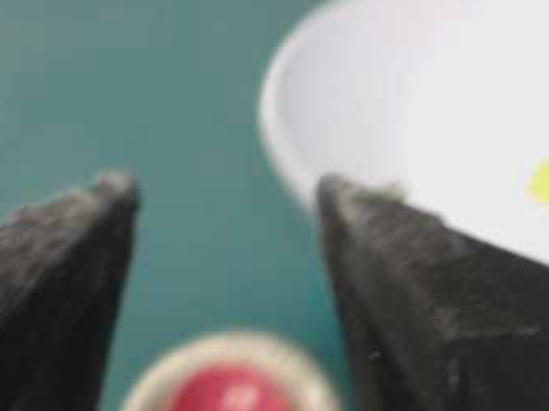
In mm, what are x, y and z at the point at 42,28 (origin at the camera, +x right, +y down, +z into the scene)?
(-113, -86, 507)

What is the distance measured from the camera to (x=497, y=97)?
0.411 m

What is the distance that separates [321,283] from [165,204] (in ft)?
0.245

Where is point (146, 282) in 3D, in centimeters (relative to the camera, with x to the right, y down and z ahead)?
(-4.6, 2.7, 37.5)

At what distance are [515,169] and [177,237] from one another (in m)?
0.128

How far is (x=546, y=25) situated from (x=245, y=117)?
12.6 centimetres

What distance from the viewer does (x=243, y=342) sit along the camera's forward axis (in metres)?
0.319

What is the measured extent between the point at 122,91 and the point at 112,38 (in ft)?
0.149

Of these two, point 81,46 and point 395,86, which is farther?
point 81,46

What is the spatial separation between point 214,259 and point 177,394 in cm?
8.3

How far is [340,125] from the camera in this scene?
39.3 cm

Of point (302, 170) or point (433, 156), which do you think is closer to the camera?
point (302, 170)

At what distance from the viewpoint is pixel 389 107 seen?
1.337 feet

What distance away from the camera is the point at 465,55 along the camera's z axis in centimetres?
41.5

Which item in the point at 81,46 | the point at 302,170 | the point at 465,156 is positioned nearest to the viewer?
the point at 302,170

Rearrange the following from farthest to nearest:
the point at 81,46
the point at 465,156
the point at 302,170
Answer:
1. the point at 81,46
2. the point at 465,156
3. the point at 302,170

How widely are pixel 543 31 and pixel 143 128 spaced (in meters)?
0.166

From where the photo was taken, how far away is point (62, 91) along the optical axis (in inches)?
18.36

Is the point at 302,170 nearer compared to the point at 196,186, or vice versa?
the point at 302,170

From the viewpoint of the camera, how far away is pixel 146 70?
47.3cm

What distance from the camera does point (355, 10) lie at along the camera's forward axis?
1.347 feet

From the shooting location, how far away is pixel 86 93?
46.4cm

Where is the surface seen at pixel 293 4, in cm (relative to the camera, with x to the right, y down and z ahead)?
(0.9, -9.7, 50.4)
